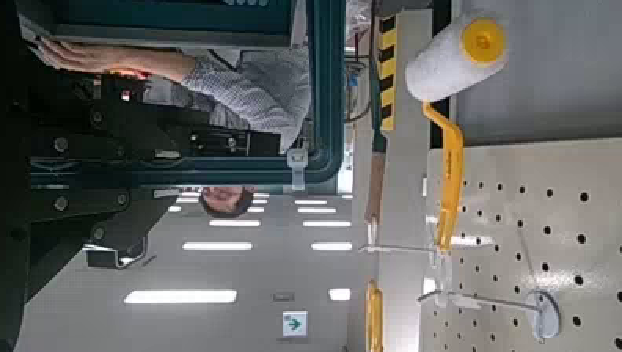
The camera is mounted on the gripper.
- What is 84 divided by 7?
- 84 divided by 7 is 12.
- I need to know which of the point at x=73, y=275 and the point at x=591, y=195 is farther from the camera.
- the point at x=73, y=275
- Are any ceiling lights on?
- Yes, several ceiling lights are lit.
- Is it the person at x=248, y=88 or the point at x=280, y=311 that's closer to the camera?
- the person at x=248, y=88
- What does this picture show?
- An upside-down view of an indoor workspace with a paint roller by a perforated panel, dark machinery, and a person behind a teal frame.
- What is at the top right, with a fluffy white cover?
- A paint roller
